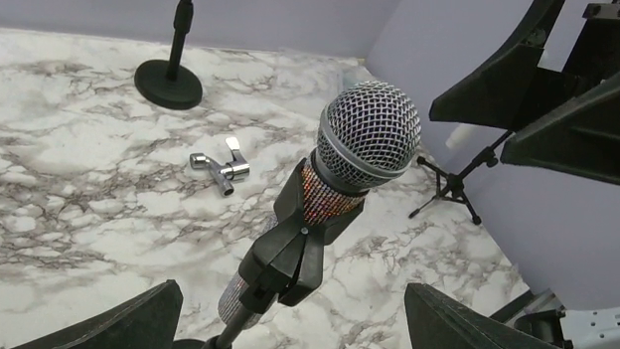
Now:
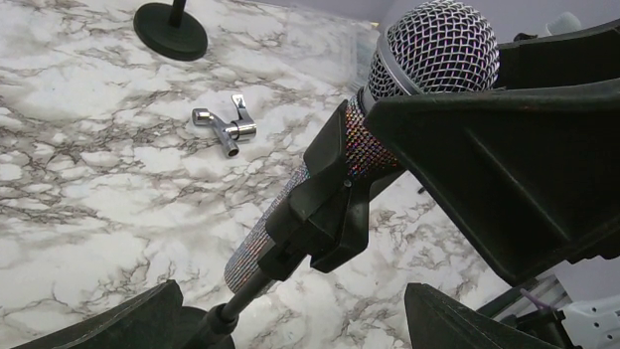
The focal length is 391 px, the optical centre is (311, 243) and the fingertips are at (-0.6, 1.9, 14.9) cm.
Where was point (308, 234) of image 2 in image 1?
[270, 276]
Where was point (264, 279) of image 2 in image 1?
[248, 313]
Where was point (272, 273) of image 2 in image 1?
[252, 308]
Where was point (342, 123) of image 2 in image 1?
[300, 180]
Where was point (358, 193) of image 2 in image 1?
[313, 238]
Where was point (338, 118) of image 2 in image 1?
[296, 176]
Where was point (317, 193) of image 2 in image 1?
[279, 240]
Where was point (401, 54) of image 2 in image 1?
[337, 127]
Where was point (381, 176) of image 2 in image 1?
[335, 222]
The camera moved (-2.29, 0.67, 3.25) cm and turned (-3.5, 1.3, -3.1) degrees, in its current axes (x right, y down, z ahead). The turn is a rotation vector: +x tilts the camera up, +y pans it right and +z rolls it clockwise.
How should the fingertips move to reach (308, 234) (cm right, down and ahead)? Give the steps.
Same point in image 1: (270, 276)
Lens distortion: small
With the camera's turn undone = (270, 276) rotated by (3.5, -1.3, 3.1) degrees = (260, 250)
Parallax in x = 260 - 308 = -48 px
Pixels from centre = 260 - 311 = -51 px
Depth = (focal length · move right - pixels from centre · move ahead) / parallax = (391 · (-2.29) - (-51) · 3.25) / (-48) = (-895.39 - (-165.75)) / (-48) = -729.64 / (-48) = 15.2 cm
Right of the camera = (x - centre x) · depth / focal length = (308 - 311) · 15.2 / 391 = -0.1 cm
Down from the camera = (y - centre y) · depth / focal length = (234 - 243) · 15.2 / 391 = -0.3 cm
From the fingertips = (right, down, depth) - fingertips = (-0.1, -0.3, 15.2) - (-0.6, 1.9, 14.9) = (0.5, -2.2, 0.3) cm
Is that point where the fingertips would close? no
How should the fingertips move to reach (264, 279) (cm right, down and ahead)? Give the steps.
Same point in image 1: (248, 313)
Lens distortion: small
With the camera's turn undone = (248, 313) rotated by (3.5, -1.3, 3.1) degrees = (236, 285)
Parallax in x = 236 - 264 = -28 px
Pixels from centre = 236 - 311 = -75 px
Depth = (focal length · move right - pixels from centre · move ahead) / parallax = (391 · (-2.29) - (-75) · 3.25) / (-28) = (-895.39 - (-243.75)) / (-28) = -651.64 / (-28) = 23.3 cm
Right of the camera = (x - centre x) · depth / focal length = (264 - 311) · 23.3 / 391 = -2.8 cm
Down from the camera = (y - centre y) · depth / focal length = (279 - 243) · 23.3 / 391 = 2.1 cm
From the fingertips = (right, down, depth) - fingertips = (-2.8, 2.1, 23.3) - (-0.6, 1.9, 14.9) = (-2.2, 0.2, 8.4) cm
Is that point where the fingertips would close? no
